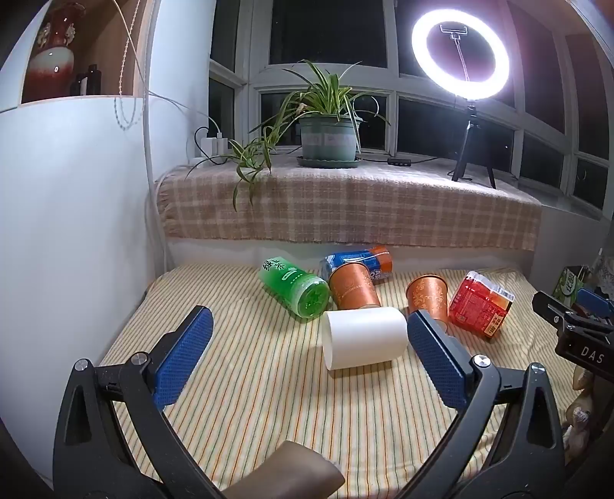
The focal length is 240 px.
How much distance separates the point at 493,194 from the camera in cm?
39.2

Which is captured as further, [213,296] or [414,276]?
[414,276]

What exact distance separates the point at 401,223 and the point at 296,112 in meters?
0.305

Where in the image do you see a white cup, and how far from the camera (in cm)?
(364,337), 24.4 cm

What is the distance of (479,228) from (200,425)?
0.605m

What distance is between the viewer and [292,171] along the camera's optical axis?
1.437ft

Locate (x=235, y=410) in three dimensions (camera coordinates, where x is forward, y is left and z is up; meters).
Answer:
(0.211, 0.082, -0.190)

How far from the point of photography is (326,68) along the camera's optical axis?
920 mm

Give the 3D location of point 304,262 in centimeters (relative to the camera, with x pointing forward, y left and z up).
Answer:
(49.2, 0.5, -3.9)

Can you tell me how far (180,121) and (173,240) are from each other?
0.323 metres

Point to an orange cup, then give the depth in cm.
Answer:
(353,286), 34.4 cm

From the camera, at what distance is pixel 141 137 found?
1.248 ft

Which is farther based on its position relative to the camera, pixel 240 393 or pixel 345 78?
pixel 345 78

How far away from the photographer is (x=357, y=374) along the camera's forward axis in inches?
10.28

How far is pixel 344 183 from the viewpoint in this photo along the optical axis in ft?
1.363

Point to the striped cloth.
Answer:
[249,384]

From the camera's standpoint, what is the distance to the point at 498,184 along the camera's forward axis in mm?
499

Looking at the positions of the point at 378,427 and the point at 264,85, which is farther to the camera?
the point at 264,85

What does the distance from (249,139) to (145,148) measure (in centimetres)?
74.4

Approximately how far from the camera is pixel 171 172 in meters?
0.476

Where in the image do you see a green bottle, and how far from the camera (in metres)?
[295, 286], 0.343 metres
